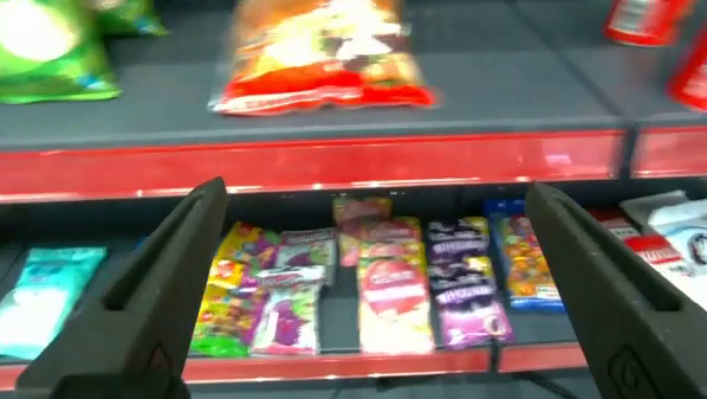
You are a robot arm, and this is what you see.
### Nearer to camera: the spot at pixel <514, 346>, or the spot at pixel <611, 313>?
the spot at pixel <611, 313>

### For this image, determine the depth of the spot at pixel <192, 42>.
44.0 centimeters

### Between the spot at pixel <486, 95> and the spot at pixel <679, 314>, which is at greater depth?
the spot at pixel <486, 95>

